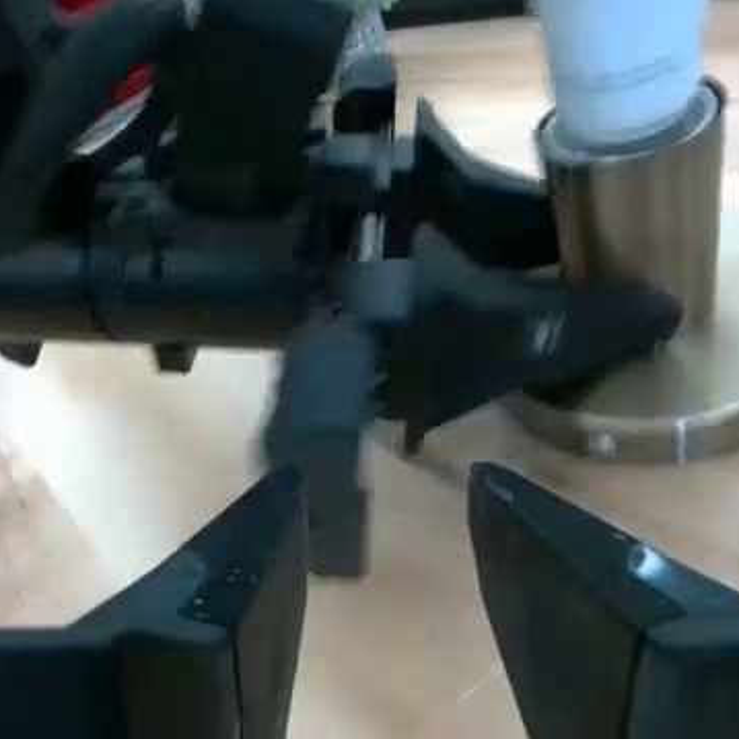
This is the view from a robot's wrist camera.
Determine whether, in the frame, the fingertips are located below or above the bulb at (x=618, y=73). In the frame, the fingertips are below the bulb at (x=618, y=73).
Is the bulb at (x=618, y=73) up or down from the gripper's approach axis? Go up.
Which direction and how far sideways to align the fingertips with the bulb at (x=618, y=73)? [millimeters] It's 50 millimeters to the right.
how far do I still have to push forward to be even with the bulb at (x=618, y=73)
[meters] Approximately 0.057 meters.
